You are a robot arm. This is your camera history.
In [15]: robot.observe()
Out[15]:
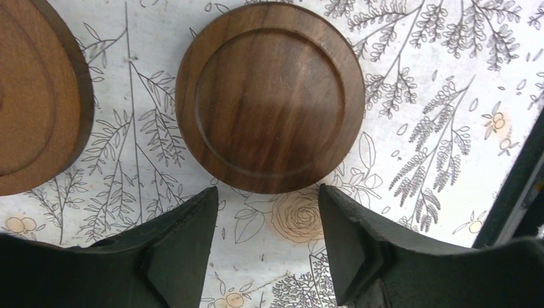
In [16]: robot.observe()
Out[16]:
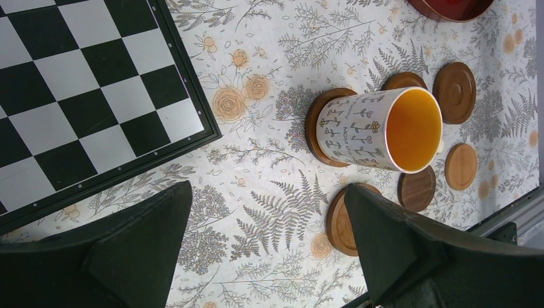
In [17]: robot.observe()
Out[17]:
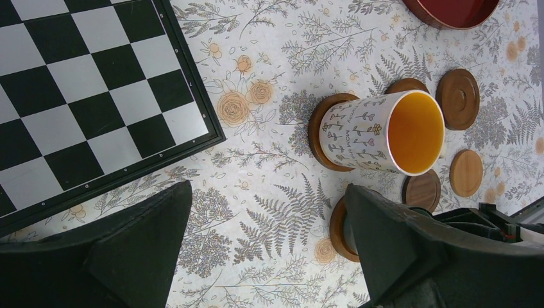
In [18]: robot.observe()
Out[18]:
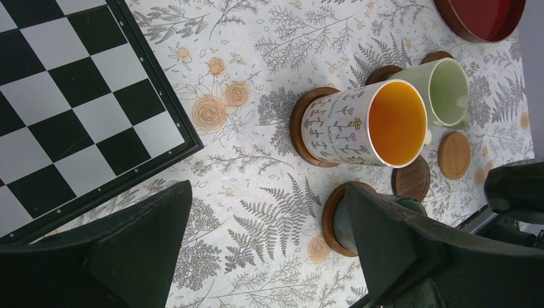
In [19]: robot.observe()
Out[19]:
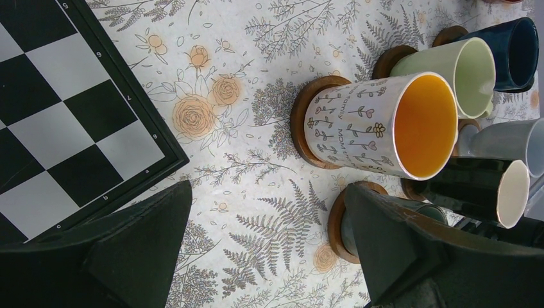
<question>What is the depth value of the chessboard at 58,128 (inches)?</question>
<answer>Looking through the camera, the chessboard at 58,128 is about 7.6 inches away.</answer>
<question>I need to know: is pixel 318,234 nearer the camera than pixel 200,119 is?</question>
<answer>No.</answer>
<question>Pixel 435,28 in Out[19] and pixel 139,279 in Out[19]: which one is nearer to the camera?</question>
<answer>Between pixel 139,279 in Out[19] and pixel 435,28 in Out[19], the nearer to the camera turns out to be pixel 139,279 in Out[19].</answer>
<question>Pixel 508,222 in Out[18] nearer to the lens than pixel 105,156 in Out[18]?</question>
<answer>No.</answer>
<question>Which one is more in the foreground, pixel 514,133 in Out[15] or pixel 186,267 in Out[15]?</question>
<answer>Pixel 514,133 in Out[15] and pixel 186,267 in Out[15] differ in depth, and the closer of them is pixel 186,267 in Out[15].</answer>
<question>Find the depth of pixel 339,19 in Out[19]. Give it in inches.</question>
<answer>Seen from the camera, pixel 339,19 in Out[19] lies at a depth of 12.9 inches.</answer>
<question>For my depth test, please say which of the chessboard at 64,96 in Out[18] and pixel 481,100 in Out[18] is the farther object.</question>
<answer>Of the chessboard at 64,96 in Out[18] and pixel 481,100 in Out[18], the more remote from the camera is pixel 481,100 in Out[18].</answer>
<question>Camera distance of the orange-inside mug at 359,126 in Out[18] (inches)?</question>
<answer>The z-distance from the camera to the orange-inside mug at 359,126 in Out[18] is 10.2 inches.</answer>
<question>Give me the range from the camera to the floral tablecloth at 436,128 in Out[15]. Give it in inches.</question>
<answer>The z-distance from the camera to the floral tablecloth at 436,128 in Out[15] is 5.6 inches.</answer>
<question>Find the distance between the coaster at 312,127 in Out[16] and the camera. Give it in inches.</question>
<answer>From where the picture was taken, the coaster at 312,127 in Out[16] is about 14.2 inches away.</answer>
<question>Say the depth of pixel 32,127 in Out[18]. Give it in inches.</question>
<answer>The camera sees pixel 32,127 in Out[18] at a depth of 9.0 inches.</answer>
